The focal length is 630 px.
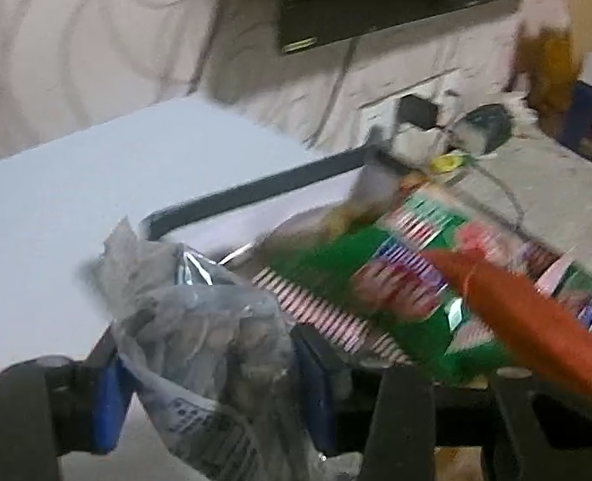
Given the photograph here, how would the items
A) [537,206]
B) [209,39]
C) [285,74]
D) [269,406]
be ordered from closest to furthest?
[269,406] → [209,39] → [285,74] → [537,206]

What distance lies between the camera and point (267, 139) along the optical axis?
0.489 meters

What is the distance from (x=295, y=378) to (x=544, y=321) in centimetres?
7.2

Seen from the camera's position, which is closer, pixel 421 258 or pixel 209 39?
pixel 421 258

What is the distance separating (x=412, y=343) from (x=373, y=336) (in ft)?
0.059

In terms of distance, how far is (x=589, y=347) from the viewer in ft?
0.494

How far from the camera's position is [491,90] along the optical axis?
4.600 ft

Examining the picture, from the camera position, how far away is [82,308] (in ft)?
1.035

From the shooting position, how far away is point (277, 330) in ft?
0.437

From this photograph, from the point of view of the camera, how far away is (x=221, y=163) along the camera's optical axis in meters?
0.454

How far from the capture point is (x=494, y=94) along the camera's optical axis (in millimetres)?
1410

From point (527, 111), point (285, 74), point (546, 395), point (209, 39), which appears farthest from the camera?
point (527, 111)

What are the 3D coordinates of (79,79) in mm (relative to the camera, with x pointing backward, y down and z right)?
(-579, -157, -211)

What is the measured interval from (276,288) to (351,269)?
0.115ft

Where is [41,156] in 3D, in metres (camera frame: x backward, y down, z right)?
(-0.431, -0.060, -0.184)

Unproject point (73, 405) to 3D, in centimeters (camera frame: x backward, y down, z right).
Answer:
(-10.1, 2.9, -3.7)

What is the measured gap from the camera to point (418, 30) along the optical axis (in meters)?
1.023

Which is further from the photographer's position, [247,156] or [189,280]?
[247,156]

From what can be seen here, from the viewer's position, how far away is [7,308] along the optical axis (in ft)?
1.000

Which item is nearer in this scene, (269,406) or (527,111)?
(269,406)

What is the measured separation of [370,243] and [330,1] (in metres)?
0.486

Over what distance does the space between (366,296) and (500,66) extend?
1278mm

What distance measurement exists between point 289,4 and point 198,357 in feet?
1.885
